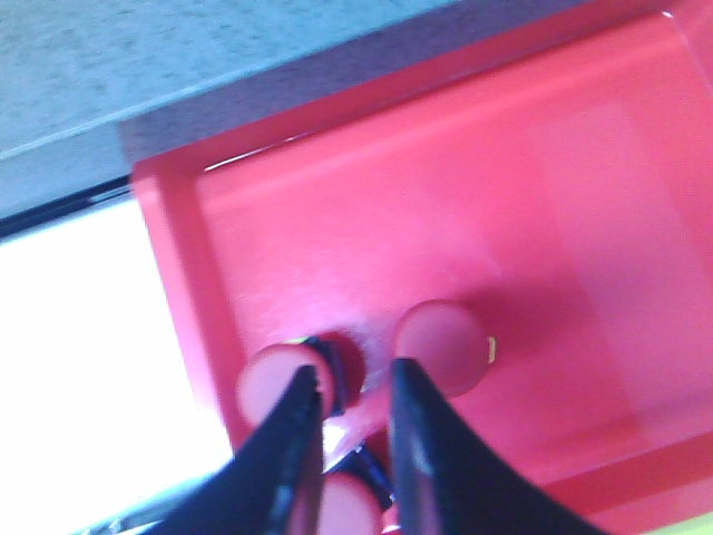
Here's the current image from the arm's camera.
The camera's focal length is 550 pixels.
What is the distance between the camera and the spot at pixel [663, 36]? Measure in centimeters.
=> 29.5 cm
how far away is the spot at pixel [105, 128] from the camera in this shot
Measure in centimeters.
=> 22.4 cm
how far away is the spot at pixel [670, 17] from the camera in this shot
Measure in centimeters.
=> 29.5 cm
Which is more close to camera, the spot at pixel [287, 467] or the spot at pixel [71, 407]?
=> The spot at pixel [287, 467]
